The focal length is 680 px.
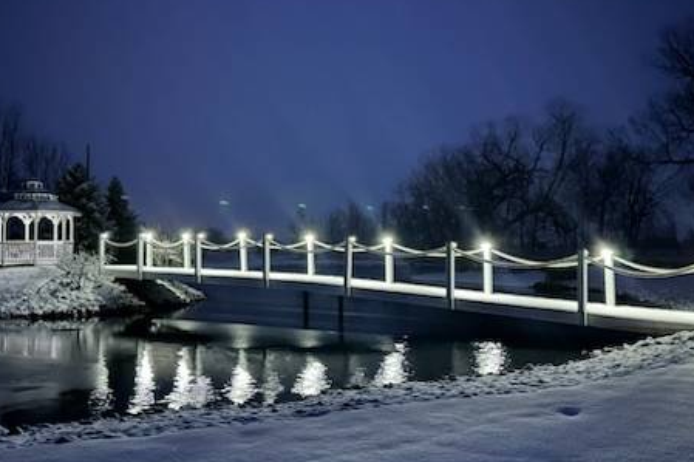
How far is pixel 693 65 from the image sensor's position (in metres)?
32.1

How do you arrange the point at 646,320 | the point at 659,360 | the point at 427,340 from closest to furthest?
the point at 659,360
the point at 646,320
the point at 427,340

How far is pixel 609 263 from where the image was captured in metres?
11.2

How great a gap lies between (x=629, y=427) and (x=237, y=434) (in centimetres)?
280

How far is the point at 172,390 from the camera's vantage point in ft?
32.1

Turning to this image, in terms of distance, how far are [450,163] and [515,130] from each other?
619 cm

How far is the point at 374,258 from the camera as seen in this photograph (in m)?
63.4

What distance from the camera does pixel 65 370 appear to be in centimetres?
1161

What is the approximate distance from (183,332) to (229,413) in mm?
11790

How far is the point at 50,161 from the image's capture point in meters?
46.6

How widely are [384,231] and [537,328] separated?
181 ft

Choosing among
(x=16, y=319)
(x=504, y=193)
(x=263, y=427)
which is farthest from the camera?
(x=504, y=193)

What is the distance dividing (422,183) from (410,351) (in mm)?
44012

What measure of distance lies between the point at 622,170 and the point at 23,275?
39.6 meters

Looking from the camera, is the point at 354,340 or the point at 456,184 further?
the point at 456,184

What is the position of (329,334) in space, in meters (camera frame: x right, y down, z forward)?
(-0.44, 2.66, 17.31)

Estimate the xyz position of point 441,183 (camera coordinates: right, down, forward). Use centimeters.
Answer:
(714, -362, 5242)

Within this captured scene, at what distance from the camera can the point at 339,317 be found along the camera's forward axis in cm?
2129

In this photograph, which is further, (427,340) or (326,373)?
(427,340)

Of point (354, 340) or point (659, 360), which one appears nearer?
point (659, 360)

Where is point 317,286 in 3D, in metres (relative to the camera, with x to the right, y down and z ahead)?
(-0.76, 1.44, 17.39)

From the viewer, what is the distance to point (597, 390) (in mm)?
6139

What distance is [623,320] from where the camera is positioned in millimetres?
10873
